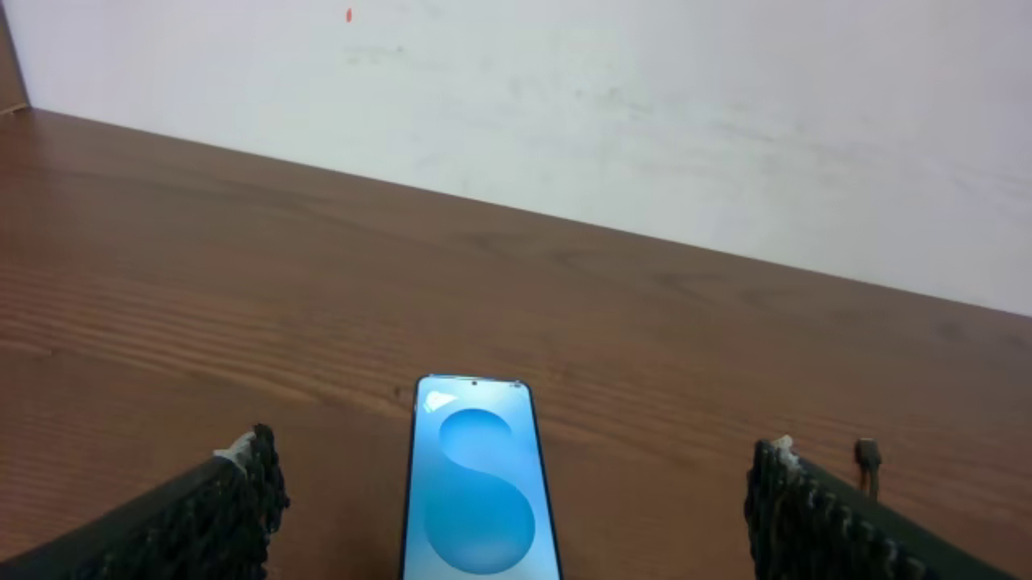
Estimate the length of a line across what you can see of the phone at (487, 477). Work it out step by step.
Actual span ≈ 7.3 cm
Endpoints: (408, 477), (544, 477)
Apparent span = 544 - 408 = 136 px
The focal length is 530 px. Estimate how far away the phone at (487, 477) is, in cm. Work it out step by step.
Distance = focal length · actual span / apparent span = 530 · 7.3 / 136 = 28.4 cm
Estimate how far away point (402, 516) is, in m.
0.262
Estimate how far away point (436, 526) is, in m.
0.254
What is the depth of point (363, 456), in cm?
28.9
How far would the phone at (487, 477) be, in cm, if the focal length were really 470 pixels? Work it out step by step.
Distance = focal length · actual span / apparent span = 470 · 7.3 / 136 = 25.2 cm
